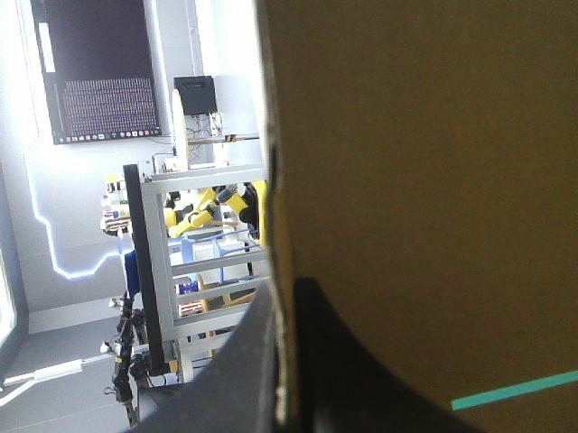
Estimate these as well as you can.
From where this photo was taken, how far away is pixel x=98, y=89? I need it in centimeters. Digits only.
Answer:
515.8
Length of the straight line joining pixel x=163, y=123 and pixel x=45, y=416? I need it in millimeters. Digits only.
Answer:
3220
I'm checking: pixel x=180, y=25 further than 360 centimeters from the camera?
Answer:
Yes
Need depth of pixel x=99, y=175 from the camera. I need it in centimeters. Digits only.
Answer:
517.9
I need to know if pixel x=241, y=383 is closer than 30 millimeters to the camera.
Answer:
No
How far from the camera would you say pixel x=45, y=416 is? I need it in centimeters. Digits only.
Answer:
381.8
